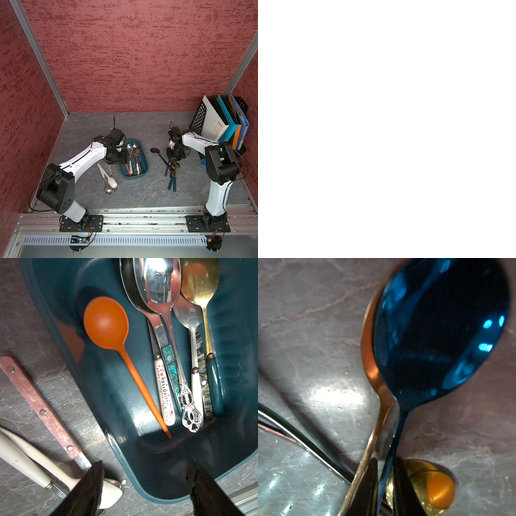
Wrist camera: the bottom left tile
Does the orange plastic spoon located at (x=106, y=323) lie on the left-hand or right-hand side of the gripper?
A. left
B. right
A
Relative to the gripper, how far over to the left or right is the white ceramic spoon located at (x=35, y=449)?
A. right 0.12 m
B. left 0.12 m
B
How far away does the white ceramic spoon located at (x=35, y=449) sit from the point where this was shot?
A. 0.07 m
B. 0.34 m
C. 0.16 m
C
